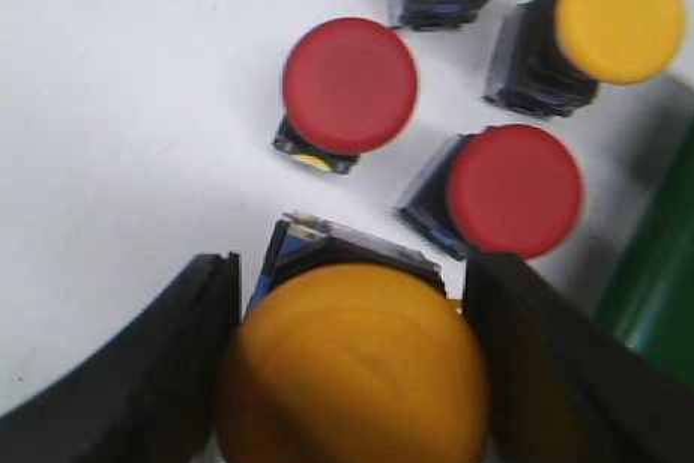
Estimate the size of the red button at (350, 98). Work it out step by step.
Actual size ≈ 3.7 cm
Edge pixels: (350, 18), (350, 154)
Size in pixels = 154 - 18 = 136 px
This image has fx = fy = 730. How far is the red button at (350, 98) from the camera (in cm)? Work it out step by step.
Distance = focal length * actual size / size in pixels = 730 * 3.7 / 136 = 19.9 cm
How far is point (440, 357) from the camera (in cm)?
10.1
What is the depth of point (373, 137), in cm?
20.1
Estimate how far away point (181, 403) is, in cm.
8.8
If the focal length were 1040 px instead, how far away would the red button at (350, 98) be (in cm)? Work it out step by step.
Distance = focal length * actual size / size in pixels = 1040 * 3.7 / 136 = 28.3 cm
